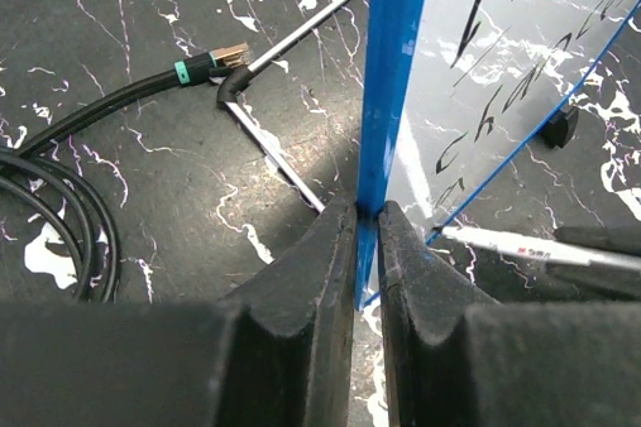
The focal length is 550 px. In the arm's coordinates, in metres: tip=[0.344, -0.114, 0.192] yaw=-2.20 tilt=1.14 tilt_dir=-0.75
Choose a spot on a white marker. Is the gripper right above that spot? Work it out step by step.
White marker: pixel (505, 243)
Going straight down, the gripper lands at: (365, 206)
Offset right in the image: about 0.093 m
Offset up in the image: about -0.002 m
Image right, in the arm's axes = (cos(yaw), sin(yaw)) = (cos(-2.20), sin(-2.20)) = (-0.589, -0.808)
Image up, in the arm's axes = (-sin(yaw), cos(yaw)) = (0.808, -0.589)
Move = offset right * image right + offset up * image up = 0.093 * (-0.589, -0.808) + (-0.002) * (0.808, -0.589) = (-0.056, -0.074) m
Target = tip + move = (0.344, -0.114) + (-0.056, -0.074) = (0.288, -0.188) m
Distance to move = sqrt((-0.056)^2 + (-0.074)^2) = 0.093 m
Lined up (within 0.02 m)? 0.093 >= 0.02, so no
